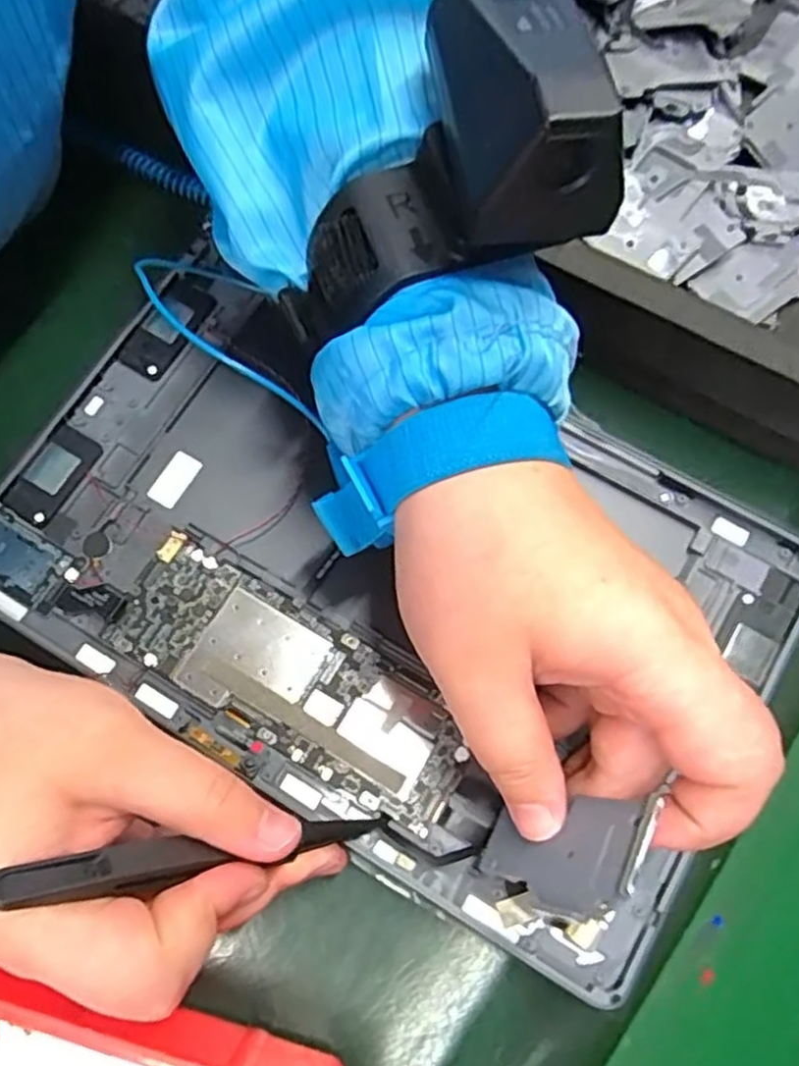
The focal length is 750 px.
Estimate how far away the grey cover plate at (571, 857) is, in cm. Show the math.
Edges: (478, 863), (651, 841)
Actual span ≈ 4.6 cm
Apparent span = √((651 - 478)² + (863 - 841)²) = 174 px
Depth = focal length · actual span / apparent span = 750 · 4.6 / 174 = 19.8 cm
